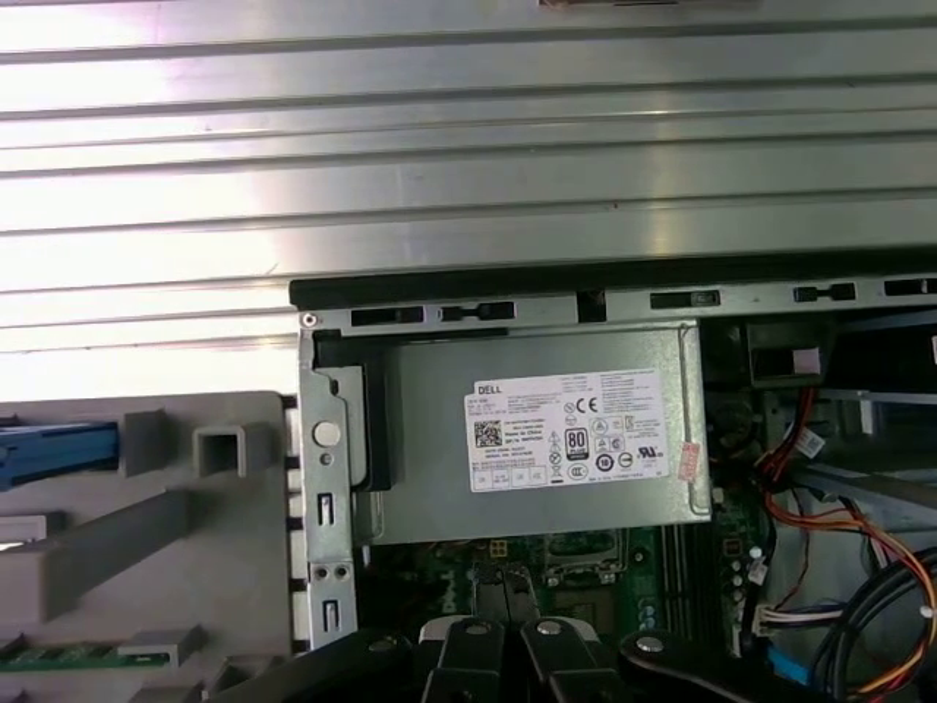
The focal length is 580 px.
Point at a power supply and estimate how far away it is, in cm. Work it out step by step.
Location: (540, 445)
Edge pixels: (391, 441), (703, 420)
Size in the image = √((703 - 391)² + (441 - 420)²) = 313 px
Actual size ≈ 12.1 cm
Depth = focal length × actual size / size in the image = 580 × 12.1 / 313 = 22.4 cm
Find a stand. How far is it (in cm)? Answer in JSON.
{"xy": [132, 526], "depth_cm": 30.5}
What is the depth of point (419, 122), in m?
0.39
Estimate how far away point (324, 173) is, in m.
0.38
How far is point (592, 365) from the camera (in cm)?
22.4
